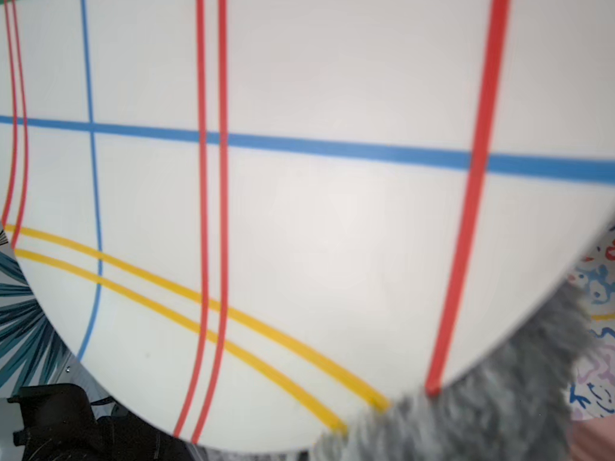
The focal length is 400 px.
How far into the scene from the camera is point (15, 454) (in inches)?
14.06

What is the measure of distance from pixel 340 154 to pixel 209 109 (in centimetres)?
3.8

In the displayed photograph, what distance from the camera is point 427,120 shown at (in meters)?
0.059

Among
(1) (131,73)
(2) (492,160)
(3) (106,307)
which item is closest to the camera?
(2) (492,160)

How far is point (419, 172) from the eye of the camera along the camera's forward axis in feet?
0.201

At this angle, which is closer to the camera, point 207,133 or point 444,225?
point 444,225

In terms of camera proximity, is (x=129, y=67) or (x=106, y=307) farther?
(x=106, y=307)

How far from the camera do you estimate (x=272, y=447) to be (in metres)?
0.091

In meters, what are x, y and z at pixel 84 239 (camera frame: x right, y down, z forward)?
(-0.074, 0.003, 0.141)

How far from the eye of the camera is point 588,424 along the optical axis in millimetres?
233

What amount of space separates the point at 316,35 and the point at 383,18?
0.014 m

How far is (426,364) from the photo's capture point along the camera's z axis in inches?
2.68

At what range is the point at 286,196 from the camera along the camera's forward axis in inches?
3.18

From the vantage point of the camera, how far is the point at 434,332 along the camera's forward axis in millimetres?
65

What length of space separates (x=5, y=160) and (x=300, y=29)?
0.154 metres

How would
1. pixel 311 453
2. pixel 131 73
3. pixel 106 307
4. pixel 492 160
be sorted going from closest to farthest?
pixel 492 160
pixel 311 453
pixel 131 73
pixel 106 307

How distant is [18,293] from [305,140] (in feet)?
2.384

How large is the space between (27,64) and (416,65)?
148 millimetres

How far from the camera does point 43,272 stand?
0.534ft

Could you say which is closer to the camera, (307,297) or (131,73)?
(307,297)

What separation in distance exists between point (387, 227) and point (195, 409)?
0.076 metres

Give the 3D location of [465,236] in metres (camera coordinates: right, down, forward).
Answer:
(0.024, 0.001, 0.059)

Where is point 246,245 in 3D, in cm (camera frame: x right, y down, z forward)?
(-1.3, 0.3, 9.1)
